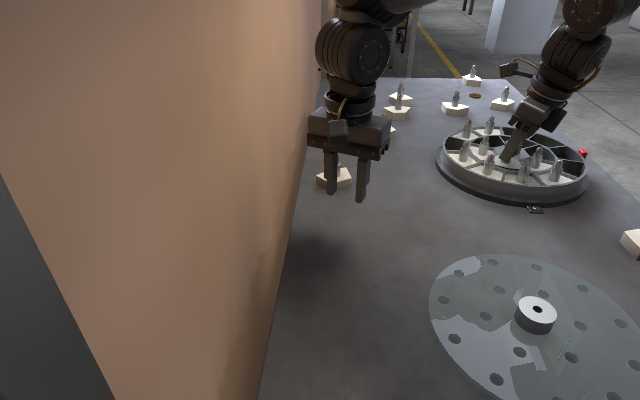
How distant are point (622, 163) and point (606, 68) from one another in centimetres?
261.1

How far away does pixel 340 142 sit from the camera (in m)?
0.48

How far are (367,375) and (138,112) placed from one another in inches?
14.42

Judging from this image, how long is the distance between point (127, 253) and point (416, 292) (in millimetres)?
412

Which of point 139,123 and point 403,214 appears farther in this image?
point 403,214

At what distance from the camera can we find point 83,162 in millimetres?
209

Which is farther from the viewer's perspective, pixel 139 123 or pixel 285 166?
pixel 285 166

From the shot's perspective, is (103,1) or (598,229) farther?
(598,229)

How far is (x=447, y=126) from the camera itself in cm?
105.1

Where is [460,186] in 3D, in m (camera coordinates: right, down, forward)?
(0.277, -0.027, 0.787)

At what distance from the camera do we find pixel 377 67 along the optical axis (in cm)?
49.5

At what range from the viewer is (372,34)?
0.47 m

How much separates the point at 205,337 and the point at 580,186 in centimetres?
74.0

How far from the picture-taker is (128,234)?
256mm

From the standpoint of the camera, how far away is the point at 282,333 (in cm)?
50.4

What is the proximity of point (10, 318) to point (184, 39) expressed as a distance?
309 mm

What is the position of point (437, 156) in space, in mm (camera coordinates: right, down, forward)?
(260, -96, 882)

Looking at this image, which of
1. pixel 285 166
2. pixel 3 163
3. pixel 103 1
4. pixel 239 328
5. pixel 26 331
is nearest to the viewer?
pixel 26 331

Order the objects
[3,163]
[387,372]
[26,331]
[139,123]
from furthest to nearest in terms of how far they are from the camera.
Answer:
1. [387,372]
2. [139,123]
3. [3,163]
4. [26,331]

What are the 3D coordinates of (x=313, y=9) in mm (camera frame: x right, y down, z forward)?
(-26, -771, 1612)

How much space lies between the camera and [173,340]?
0.33 metres

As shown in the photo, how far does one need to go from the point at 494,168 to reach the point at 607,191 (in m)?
0.23

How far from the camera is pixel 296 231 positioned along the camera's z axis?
2.225ft
